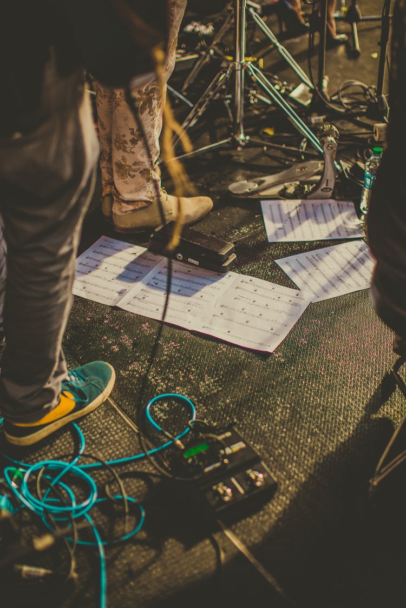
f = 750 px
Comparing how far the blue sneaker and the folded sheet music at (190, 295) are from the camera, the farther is the folded sheet music.
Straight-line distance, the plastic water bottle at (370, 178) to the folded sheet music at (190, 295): 0.6m.
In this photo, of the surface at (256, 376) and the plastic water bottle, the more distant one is the plastic water bottle.
